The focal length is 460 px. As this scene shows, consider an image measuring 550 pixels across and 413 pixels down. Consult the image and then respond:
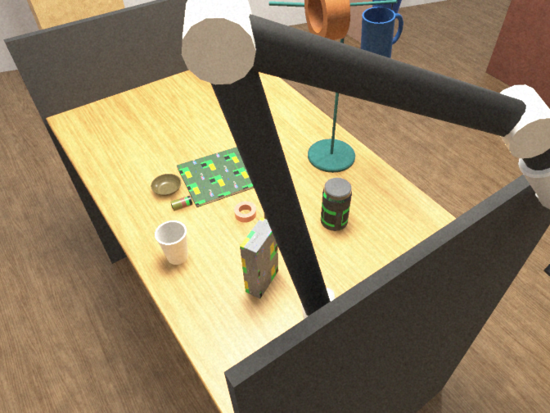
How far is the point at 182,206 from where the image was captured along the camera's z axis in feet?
3.851

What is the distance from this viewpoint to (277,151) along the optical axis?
49.1 centimetres

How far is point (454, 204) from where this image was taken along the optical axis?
2202 mm

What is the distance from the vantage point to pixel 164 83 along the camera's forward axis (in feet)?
5.178

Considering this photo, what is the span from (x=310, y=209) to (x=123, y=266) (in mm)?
1129

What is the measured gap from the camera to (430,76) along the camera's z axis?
46.3 cm

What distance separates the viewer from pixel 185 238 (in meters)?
1.023

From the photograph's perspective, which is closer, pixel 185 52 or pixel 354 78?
pixel 185 52

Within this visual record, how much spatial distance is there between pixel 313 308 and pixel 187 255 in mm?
440

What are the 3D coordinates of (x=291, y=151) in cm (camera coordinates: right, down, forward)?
(4.9, -16.0, 133.3)

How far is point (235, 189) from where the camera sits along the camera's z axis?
1.218m

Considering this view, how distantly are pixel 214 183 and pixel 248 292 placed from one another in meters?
0.352

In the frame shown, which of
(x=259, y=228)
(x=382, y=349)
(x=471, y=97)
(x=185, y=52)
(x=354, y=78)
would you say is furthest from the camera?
(x=259, y=228)

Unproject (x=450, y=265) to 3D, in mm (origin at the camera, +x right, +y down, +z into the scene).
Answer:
(261, 87, 670)

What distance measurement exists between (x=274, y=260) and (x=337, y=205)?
0.195 metres

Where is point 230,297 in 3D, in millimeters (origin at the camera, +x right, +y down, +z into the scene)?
(-97, 199, 1009)

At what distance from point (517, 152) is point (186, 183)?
0.880m

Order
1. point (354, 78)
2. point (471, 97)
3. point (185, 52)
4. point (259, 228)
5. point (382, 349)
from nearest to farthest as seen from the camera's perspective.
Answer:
point (185, 52), point (354, 78), point (471, 97), point (382, 349), point (259, 228)

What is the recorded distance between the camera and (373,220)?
1.150 meters

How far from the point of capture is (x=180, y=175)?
1271 millimetres

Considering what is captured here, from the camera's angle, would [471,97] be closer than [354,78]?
No

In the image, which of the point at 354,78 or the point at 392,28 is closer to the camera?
the point at 354,78

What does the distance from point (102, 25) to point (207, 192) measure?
61.2 cm
